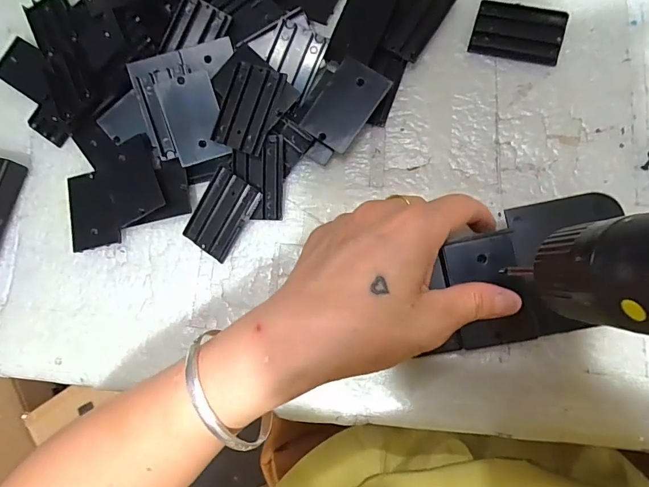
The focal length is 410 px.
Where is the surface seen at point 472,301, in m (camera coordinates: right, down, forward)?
(0.072, 0.028, 0.198)

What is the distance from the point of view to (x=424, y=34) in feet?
0.87

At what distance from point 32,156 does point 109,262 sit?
4.29 inches

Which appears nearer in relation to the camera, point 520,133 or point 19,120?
point 520,133

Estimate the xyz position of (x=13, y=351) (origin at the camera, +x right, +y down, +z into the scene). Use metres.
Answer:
(-0.220, 0.076, 0.287)

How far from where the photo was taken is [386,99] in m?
0.26

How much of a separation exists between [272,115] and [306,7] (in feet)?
0.29

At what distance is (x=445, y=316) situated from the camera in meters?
0.19

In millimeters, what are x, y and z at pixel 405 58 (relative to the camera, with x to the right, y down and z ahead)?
(53, -121, 265)

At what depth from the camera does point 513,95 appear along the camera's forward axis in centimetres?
25.7

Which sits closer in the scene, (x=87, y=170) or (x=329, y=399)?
(x=329, y=399)

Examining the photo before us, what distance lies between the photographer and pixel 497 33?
0.26 m

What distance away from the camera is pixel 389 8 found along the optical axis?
26.7 centimetres

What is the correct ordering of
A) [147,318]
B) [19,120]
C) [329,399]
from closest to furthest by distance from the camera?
[329,399]
[147,318]
[19,120]

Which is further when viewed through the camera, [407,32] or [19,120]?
[19,120]

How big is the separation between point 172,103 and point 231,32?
66mm

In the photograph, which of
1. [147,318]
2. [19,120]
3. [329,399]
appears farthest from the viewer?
[19,120]

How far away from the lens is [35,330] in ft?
0.94

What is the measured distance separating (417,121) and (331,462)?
272mm

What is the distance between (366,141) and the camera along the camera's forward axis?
269 mm

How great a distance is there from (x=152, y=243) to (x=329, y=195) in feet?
0.42

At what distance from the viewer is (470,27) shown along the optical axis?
0.27 m

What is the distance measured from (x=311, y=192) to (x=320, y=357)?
13.6 cm
